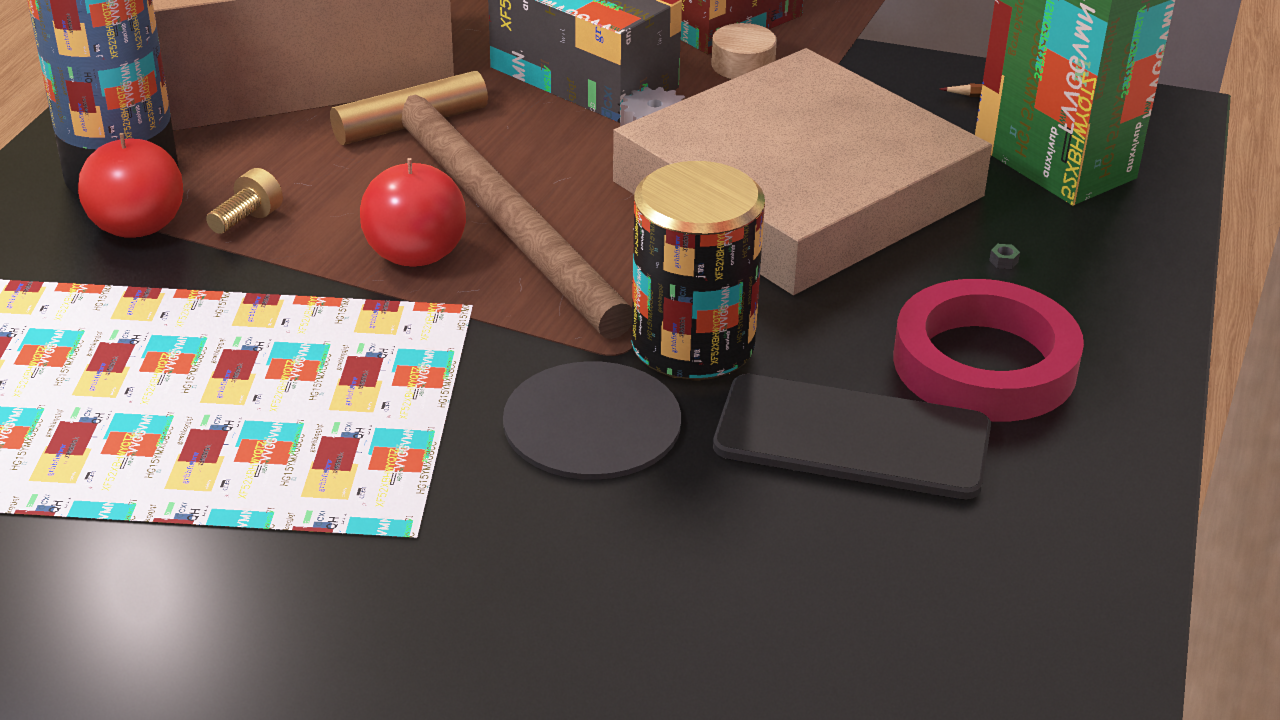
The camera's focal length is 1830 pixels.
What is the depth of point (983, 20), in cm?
169.0
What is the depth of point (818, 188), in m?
1.168
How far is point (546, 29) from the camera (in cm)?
131.4
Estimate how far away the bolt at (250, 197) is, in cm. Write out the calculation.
Real span ≈ 5.3 cm
Edges: (210, 226), (275, 180)
Apparent span = sqrt((275 - 210)^2 + (226 - 180)^2) = 80 px
Distance from the camera = focal length * real span / apparent span = 1830 * 5.3 / 80 = 121.2 cm
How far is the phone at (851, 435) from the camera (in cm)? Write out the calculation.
Real span ≈ 14.8 cm
Edges: (722, 414), (985, 457)
Apparent span = sqrt((985 - 722)^2 + (457 - 414)^2) = 266 px
Distance from the camera = focal length * real span / apparent span = 1830 * 14.8 / 266 = 101.8 cm
